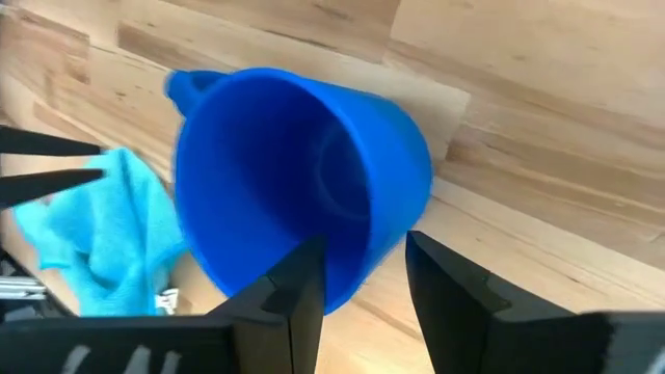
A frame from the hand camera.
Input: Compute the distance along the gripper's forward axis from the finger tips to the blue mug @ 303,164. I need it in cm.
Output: 8.3 cm.
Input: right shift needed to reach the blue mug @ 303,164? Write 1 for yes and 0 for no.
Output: 0
